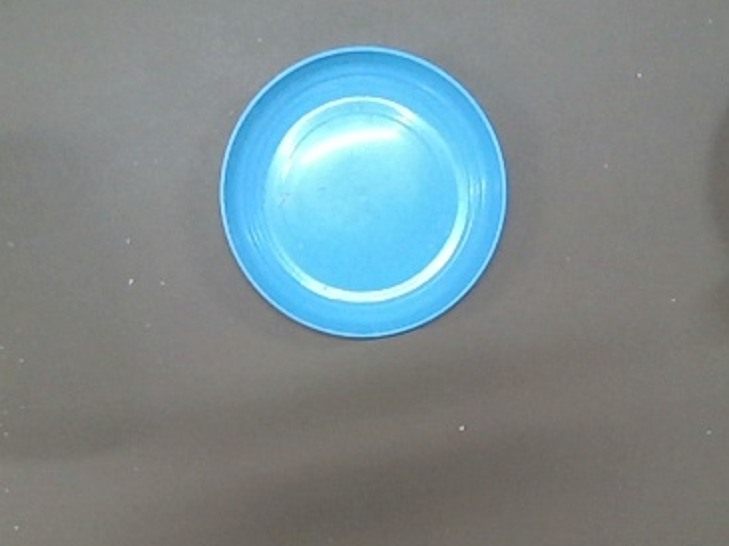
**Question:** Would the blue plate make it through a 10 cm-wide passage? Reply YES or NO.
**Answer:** NO.

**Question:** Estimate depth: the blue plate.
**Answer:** Approx. 55.0 cm.

